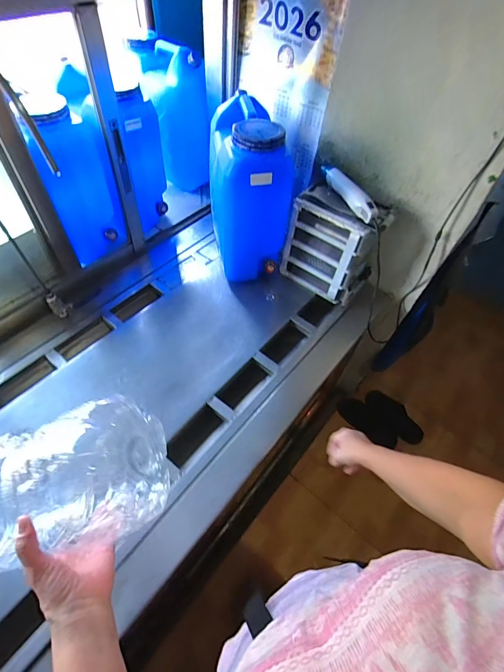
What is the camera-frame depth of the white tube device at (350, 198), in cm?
89.3
